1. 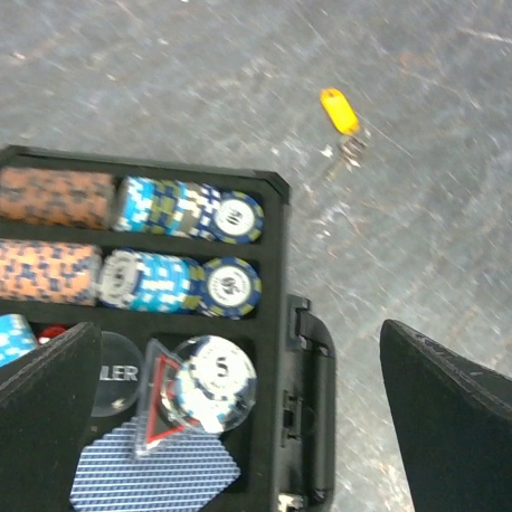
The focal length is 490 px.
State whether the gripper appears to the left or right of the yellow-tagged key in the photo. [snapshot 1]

left

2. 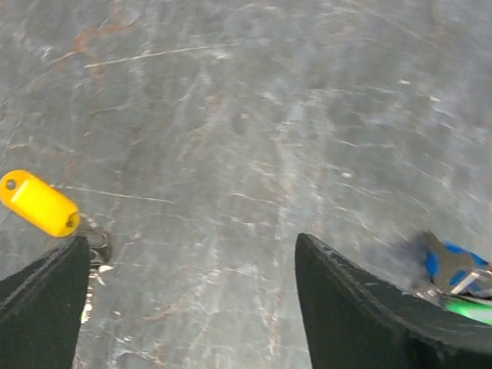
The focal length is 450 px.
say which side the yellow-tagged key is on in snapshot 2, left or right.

left

